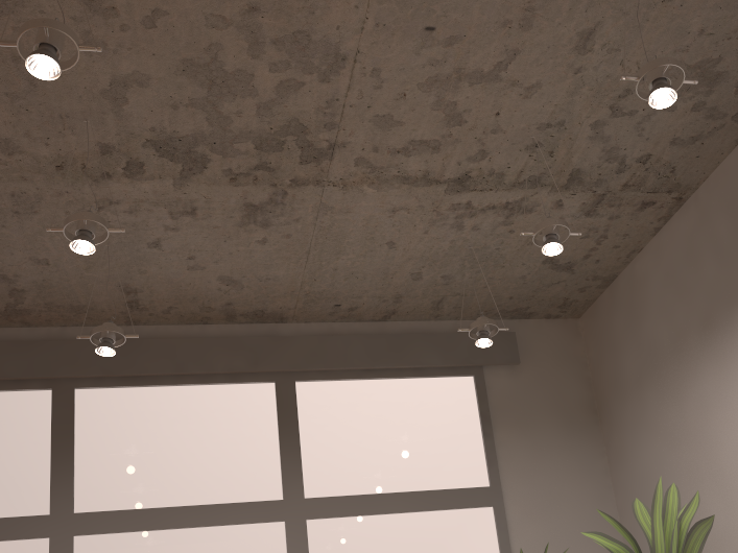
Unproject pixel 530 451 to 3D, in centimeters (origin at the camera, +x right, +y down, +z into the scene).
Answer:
(82, 88, 457)

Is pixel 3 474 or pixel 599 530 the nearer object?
pixel 3 474

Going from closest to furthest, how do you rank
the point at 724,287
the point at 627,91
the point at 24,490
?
the point at 627,91
the point at 724,287
the point at 24,490

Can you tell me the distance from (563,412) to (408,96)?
2.21m

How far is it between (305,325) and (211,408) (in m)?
0.64

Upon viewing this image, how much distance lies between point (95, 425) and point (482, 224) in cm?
198

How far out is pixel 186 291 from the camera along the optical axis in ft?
13.9

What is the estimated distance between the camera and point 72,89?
9.71 feet

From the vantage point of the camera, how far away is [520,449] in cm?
457

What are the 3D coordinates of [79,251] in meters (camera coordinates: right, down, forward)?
(-0.88, -0.07, 2.90)

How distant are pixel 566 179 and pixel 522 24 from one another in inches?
37.6

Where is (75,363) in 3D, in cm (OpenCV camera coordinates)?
(-136, 41, 433)

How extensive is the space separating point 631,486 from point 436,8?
2.63 meters

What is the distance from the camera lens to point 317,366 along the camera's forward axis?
4.53 metres

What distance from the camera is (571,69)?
10.1 ft

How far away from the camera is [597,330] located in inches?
187

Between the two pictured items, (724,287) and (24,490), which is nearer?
(724,287)

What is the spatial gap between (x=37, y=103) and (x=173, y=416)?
1.79 meters

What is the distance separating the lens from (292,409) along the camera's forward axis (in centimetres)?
444

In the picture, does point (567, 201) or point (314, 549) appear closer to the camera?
point (567, 201)

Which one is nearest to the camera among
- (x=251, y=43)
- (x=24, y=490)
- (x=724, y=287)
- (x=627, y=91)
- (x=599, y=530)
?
(x=251, y=43)

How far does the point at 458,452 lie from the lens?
177 inches

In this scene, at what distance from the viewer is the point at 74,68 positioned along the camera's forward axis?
288cm
